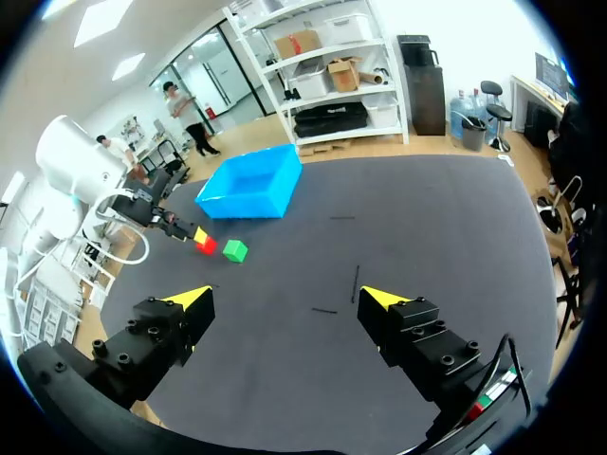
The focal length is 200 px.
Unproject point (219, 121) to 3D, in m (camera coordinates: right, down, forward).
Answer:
(-1.578, -2.141, 3.760)

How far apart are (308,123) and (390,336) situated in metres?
2.003

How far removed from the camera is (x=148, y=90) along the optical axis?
3.176 m

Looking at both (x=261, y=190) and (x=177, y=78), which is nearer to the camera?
(x=261, y=190)

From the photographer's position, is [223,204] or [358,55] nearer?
[223,204]

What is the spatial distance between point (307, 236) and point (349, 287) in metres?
0.122

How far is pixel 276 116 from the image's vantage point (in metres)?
3.181

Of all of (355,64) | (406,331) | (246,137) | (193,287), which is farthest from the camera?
(246,137)

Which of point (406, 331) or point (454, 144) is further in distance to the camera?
point (454, 144)

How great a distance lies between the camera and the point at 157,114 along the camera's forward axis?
3593 millimetres

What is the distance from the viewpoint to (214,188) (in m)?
0.497

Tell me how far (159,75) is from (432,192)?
18.147 ft

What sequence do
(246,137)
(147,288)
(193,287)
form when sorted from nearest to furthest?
(193,287)
(147,288)
(246,137)

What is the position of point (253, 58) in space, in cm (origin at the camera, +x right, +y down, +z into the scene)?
(-34.6, -144.4, 132.3)

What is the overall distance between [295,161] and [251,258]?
0.759 feet

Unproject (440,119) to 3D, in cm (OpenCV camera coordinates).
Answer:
(135.6, -92.8, 129.5)

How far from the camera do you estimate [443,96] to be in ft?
3.618

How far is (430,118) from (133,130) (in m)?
5.476

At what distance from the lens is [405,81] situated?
1335 mm

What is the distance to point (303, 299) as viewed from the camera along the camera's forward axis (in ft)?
0.904

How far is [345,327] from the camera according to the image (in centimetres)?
22.6

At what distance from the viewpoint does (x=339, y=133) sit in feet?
5.672

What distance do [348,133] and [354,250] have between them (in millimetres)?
1685
